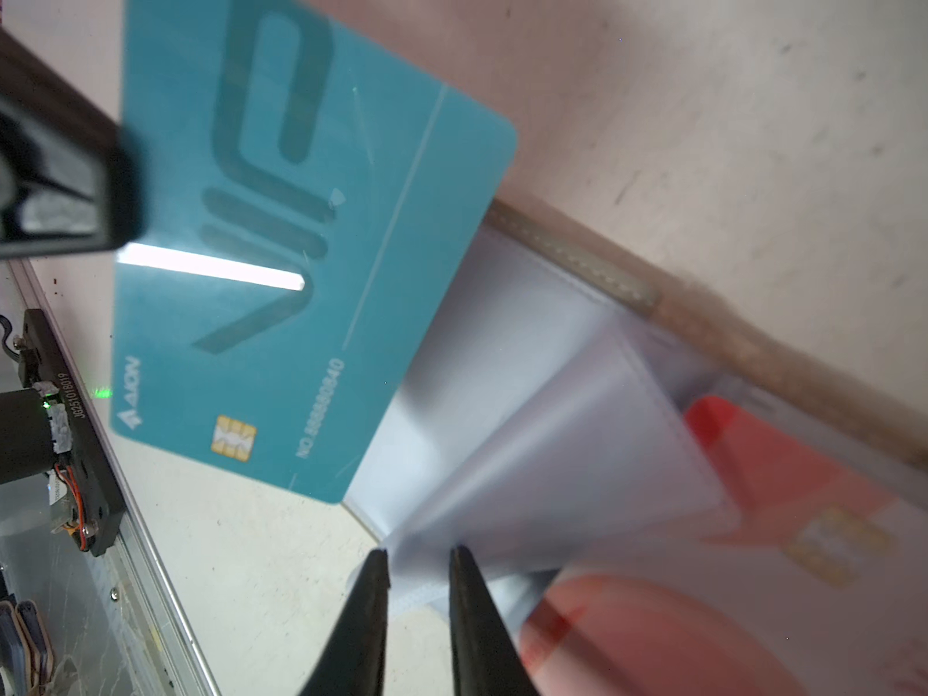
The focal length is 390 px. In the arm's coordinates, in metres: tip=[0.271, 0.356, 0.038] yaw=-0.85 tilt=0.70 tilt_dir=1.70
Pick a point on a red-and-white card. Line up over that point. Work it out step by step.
Red-and-white card: pixel (774, 481)
Where the gripper would land: (436, 547)
Error right in the image: about 0.065 m
Error up in the image: about 0.031 m
Image right, in the arm's axes = (cos(yaw), sin(yaw)) = (cos(-0.85), sin(-0.85)) = (0.660, -0.751)
Image up, in the arm's axes = (-sin(yaw), cos(yaw)) = (0.751, 0.660)
Move = error right * image right + error up * image up = 0.065 * (0.660, -0.751) + 0.031 * (0.751, 0.660) = (0.066, -0.028) m
Target = tip + move = (0.271, 0.356) + (0.066, -0.028) = (0.337, 0.328) m
Length of the move = sqrt(0.066^2 + (-0.028)^2) = 0.072 m
Already lined up (within 0.02 m)? 0.072 >= 0.02, so no
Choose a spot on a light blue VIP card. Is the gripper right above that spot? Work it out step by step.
Light blue VIP card: pixel (292, 271)
Where the gripper would land: (436, 547)
Error right in the image: about -0.006 m
Error up in the image: about 0.065 m
Image right, in the arm's axes = (cos(yaw), sin(yaw)) = (cos(-0.85), sin(-0.85)) = (0.660, -0.751)
Image up, in the arm's axes = (-sin(yaw), cos(yaw)) = (0.751, 0.660)
Move = error right * image right + error up * image up = -0.006 * (0.660, -0.751) + 0.065 * (0.751, 0.660) = (0.045, 0.047) m
Target = tip + move = (0.271, 0.356) + (0.045, 0.047) = (0.316, 0.403) m
Length of the move = sqrt(0.045^2 + 0.047^2) = 0.065 m
Lined up (within 0.02 m)? 0.065 >= 0.02, so no
